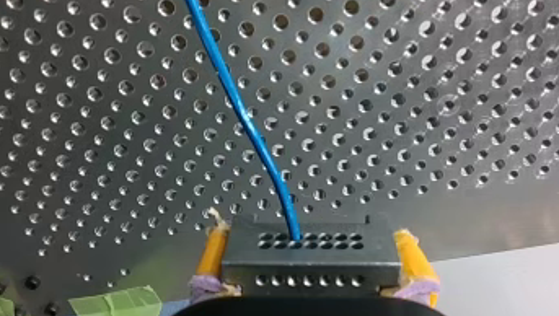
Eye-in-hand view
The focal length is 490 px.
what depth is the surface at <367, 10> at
That's 27.4 cm.
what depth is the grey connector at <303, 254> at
That's 12.5 cm.
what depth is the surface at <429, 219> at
That's 34.5 cm.
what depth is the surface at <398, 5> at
That's 27.2 cm.
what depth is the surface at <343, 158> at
That's 32.2 cm.
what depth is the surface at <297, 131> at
That's 31.4 cm.
